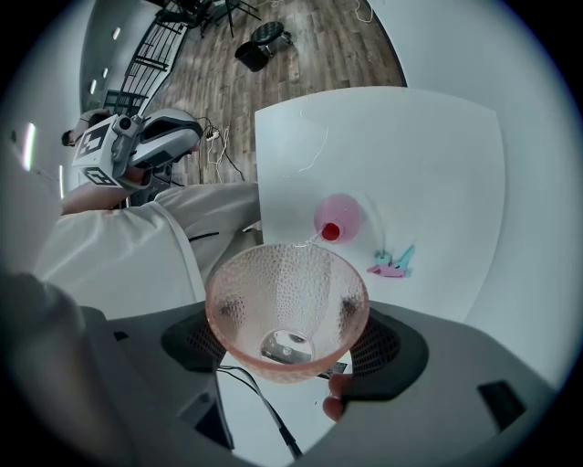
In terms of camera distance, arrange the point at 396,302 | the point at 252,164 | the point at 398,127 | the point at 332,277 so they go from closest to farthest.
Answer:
the point at 332,277 < the point at 398,127 < the point at 396,302 < the point at 252,164

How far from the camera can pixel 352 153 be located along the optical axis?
23.5 centimetres

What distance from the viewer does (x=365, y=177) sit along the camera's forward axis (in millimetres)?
238

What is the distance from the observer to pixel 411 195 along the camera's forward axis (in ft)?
0.694

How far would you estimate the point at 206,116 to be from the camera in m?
1.269

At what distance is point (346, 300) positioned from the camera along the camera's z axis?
80 millimetres

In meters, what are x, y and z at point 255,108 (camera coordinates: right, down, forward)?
(-0.336, -1.205, 1.040)

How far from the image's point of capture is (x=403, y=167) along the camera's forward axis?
0.204 metres

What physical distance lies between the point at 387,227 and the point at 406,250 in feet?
0.214

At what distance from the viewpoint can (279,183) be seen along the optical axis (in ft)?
1.024

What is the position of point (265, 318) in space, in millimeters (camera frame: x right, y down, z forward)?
(-21, 70, 103)

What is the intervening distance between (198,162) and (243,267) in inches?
81.07

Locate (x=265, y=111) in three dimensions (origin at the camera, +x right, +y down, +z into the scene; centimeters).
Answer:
(-6.1, -29.8, 27.2)

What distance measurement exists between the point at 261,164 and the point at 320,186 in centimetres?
15.9

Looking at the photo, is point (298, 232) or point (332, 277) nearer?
point (332, 277)

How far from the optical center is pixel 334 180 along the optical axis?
0.864 feet

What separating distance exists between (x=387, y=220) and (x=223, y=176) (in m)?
1.584

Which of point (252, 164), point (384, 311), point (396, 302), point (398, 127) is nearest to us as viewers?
point (384, 311)

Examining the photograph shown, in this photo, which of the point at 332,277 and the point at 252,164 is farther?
the point at 252,164

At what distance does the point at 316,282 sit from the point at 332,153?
0.256 metres

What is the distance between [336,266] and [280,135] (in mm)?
317

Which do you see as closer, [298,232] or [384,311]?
[384,311]

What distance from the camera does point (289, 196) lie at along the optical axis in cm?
31.2
